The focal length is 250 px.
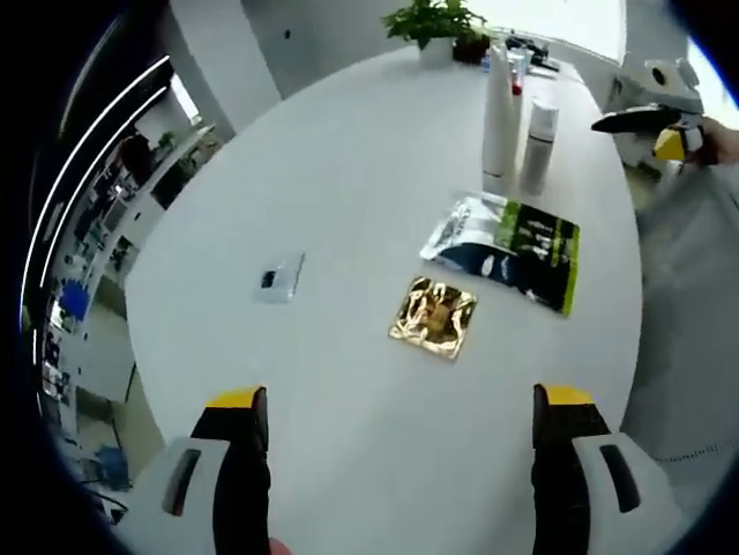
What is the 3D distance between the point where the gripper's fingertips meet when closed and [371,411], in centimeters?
8.3

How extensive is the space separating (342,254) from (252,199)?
10.26 inches

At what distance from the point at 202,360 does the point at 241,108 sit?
2602 millimetres

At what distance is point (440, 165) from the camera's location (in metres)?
0.307

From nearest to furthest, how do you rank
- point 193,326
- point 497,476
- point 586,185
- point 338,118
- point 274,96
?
point 497,476 → point 586,185 → point 193,326 → point 338,118 → point 274,96

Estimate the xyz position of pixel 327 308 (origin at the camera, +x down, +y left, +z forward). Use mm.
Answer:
(24, 66, 238)

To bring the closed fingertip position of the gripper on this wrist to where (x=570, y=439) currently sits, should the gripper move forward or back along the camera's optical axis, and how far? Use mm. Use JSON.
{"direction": "back", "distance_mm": 70}

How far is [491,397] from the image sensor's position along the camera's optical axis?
0.171m

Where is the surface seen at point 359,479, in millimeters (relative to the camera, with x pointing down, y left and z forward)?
(164, 28, 157)

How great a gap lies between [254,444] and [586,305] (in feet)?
0.883

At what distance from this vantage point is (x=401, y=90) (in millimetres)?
505

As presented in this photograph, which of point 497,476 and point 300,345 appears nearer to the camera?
point 497,476

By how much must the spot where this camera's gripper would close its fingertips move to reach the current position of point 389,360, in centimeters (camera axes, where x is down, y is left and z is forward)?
(1.4, 0.0, 7.9)

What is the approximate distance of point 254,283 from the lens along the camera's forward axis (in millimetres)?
275

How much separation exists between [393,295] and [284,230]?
18.8cm

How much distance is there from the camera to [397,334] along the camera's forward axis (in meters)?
0.212

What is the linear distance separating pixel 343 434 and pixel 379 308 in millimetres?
120

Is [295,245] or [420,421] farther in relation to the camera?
[295,245]

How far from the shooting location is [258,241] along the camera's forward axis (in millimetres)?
313

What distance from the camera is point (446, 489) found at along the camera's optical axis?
5.56 inches

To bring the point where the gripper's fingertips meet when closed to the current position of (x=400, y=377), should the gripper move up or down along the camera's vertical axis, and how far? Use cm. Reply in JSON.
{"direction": "down", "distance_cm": 2.7}

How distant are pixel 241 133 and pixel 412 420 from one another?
103.2 centimetres

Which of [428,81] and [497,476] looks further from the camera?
[428,81]

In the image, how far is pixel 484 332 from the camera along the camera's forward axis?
197 millimetres

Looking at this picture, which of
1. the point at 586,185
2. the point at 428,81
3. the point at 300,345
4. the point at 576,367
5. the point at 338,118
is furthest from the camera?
the point at 428,81

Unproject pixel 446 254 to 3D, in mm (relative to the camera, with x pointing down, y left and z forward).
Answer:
(-29, -52, 236)

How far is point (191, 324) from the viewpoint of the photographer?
0.893 ft
